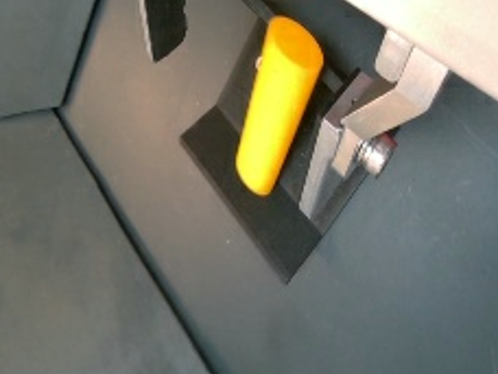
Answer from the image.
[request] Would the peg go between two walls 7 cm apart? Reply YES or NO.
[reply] YES.
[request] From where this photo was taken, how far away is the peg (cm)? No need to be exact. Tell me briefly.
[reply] The depth of the peg is 20 cm.
